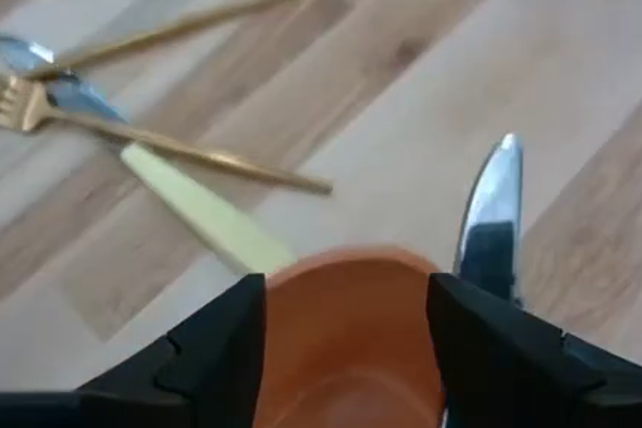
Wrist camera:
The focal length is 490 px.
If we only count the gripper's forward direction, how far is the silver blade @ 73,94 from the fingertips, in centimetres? Around 13.9 cm forward.
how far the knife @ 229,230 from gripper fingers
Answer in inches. About 3.7 in.
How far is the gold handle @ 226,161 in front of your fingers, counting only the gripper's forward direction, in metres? 0.111 m.
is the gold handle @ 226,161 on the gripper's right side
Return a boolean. False
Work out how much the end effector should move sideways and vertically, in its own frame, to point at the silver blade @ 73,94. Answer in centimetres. Aligning the claw with the silver blade @ 73,94 in the gripper's frame takes 12.0 cm to the left and 3.0 cm up.
